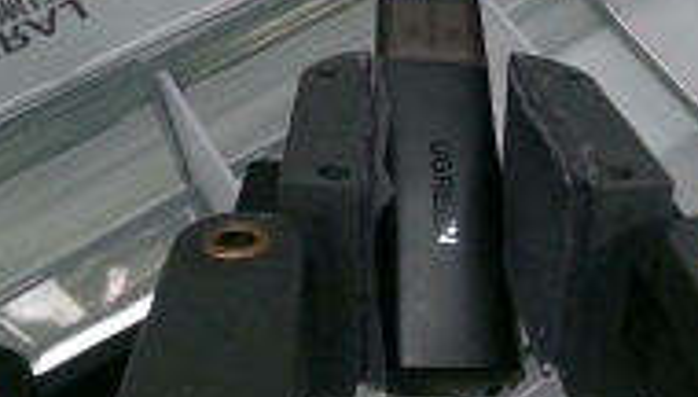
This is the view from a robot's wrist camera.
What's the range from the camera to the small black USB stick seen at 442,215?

Roughly 9.7 cm from the viewpoint.

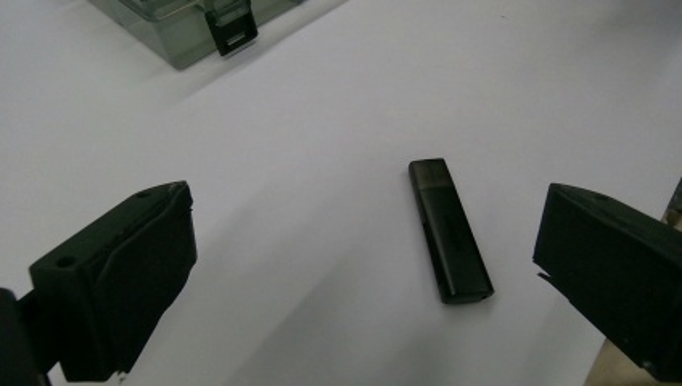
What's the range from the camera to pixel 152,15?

Roughly 16.8 cm from the viewpoint.

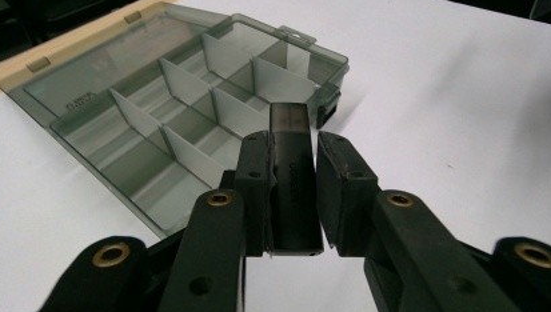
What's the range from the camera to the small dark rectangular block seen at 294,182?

Roughly 9.8 cm from the viewpoint.

